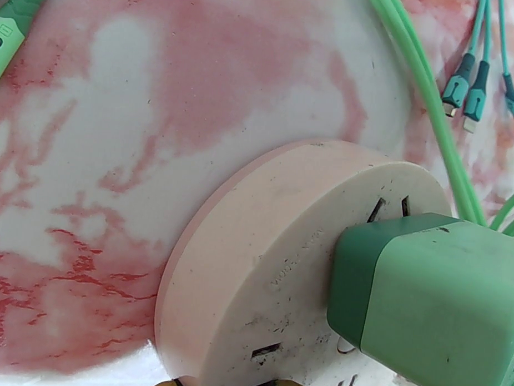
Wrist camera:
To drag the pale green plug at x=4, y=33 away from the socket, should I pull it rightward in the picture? no
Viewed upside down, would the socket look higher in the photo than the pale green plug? yes
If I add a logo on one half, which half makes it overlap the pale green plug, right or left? left
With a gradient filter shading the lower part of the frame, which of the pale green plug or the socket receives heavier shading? the socket
